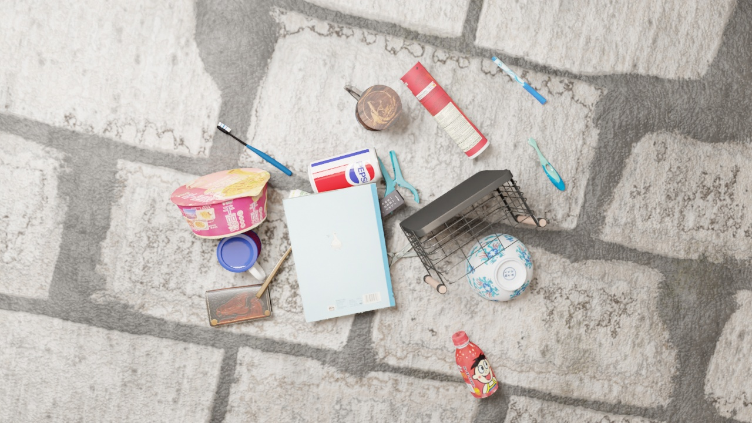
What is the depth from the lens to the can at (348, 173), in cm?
103.3
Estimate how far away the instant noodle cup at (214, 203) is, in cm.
98.4
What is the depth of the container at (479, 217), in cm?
102.9
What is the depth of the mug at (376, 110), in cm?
101.6
